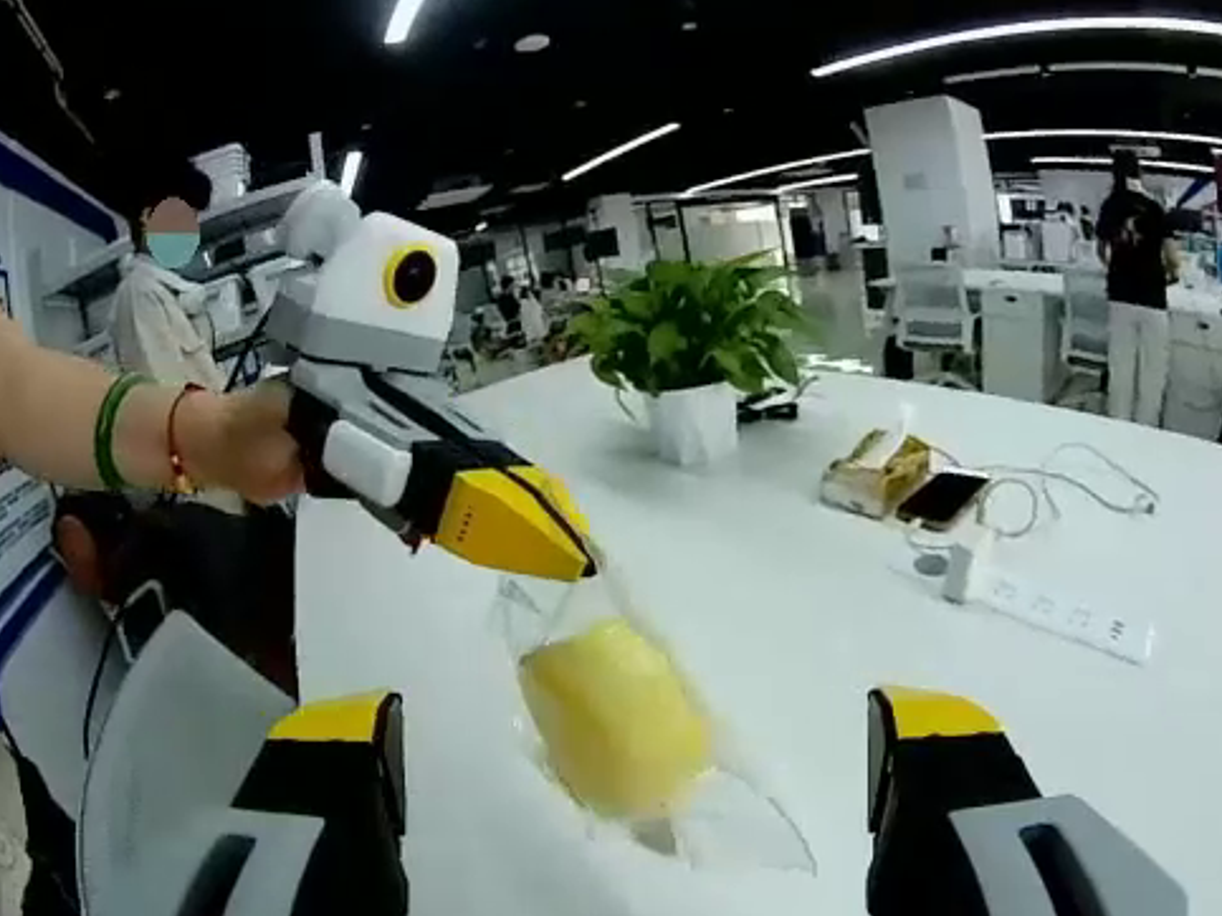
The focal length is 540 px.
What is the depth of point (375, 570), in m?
0.712
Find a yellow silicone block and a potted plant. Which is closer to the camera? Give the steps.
Yellow silicone block: pixel (621, 724), depth: about 15.8 cm
Potted plant: pixel (694, 332), depth: about 75.5 cm
Comparison: 15.8 < 75.5
Answer: yellow silicone block
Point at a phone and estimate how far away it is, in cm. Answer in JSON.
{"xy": [937, 504], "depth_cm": 56.9}
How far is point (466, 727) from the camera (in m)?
0.409
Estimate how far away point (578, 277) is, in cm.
586.0
